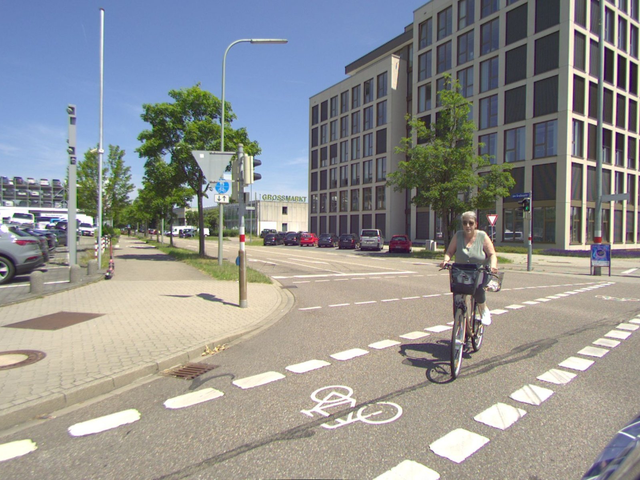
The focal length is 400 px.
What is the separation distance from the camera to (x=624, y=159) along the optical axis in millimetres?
38496

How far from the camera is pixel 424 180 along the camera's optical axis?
92.7 ft

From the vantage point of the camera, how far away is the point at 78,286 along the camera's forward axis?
9.41 m

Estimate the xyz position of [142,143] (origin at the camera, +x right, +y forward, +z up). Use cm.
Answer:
(-775, 1712, 405)

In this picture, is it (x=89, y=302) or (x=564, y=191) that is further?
(x=564, y=191)

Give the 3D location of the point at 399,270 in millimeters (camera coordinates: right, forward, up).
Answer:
(3269, 16573, -1223)

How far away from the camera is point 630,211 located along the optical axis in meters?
38.6

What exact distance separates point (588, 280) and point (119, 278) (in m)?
15.2

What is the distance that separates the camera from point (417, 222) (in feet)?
152

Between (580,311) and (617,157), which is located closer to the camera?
(580,311)

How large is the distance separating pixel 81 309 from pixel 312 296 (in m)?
4.83

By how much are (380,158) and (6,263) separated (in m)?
46.0

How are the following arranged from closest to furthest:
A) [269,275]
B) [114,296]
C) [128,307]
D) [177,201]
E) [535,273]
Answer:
1. [128,307]
2. [114,296]
3. [269,275]
4. [535,273]
5. [177,201]

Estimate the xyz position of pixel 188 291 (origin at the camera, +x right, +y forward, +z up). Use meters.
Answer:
(-3.26, 9.80, -1.21)

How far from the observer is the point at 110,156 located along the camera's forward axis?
24675 mm

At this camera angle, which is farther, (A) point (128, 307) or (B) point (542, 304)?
(B) point (542, 304)

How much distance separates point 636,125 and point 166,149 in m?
44.6

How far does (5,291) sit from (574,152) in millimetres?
37542

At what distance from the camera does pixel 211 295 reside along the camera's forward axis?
9.33m

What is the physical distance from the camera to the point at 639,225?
131 ft

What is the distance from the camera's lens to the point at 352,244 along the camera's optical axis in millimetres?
37867

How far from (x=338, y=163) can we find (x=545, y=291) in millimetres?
49786

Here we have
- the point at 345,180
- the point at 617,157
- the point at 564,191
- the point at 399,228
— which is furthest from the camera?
the point at 345,180
